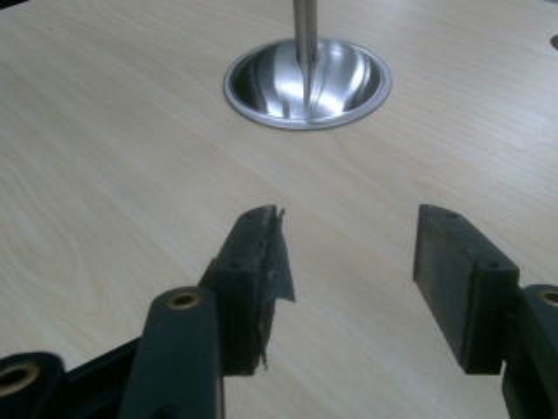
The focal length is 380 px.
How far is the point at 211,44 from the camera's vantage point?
0.393 metres

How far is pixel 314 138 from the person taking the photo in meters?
0.289

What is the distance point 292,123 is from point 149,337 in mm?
254

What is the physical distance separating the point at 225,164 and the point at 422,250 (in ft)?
0.668

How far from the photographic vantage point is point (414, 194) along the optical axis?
246mm

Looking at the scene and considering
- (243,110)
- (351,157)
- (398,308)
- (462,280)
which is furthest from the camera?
(243,110)

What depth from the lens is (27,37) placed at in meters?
0.431

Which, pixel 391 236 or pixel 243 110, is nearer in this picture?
pixel 391 236

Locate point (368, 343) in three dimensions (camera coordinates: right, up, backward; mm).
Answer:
(46, -68, -189)

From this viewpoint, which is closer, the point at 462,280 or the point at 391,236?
the point at 462,280

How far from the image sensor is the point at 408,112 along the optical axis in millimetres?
300

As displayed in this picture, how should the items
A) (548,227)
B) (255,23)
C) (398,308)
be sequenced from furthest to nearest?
(255,23) > (548,227) > (398,308)

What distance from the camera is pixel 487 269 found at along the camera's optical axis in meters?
0.067

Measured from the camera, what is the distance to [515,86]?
1.018 ft

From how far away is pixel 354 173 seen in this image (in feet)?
0.863

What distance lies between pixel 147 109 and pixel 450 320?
1.024ft

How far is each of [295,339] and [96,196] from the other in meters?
0.172

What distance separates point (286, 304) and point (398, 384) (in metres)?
0.069

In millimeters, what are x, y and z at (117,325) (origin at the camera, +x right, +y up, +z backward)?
(-85, -62, -210)

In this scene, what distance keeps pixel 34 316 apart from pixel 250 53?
10.78 inches

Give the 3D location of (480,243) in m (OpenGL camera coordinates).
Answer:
(0.042, -0.007, -0.075)

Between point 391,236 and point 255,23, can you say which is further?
point 255,23

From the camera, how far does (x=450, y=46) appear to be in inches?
14.16
